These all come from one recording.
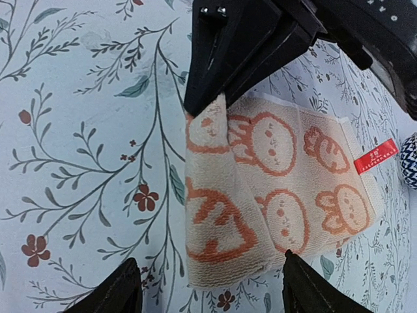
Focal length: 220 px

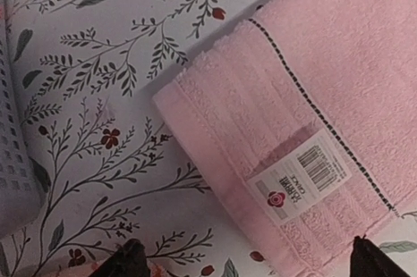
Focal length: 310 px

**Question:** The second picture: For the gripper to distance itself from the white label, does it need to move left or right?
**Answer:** Left.

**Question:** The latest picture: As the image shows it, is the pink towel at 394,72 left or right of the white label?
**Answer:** Right.

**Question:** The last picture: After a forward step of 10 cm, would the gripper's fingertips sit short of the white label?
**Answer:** Nope.

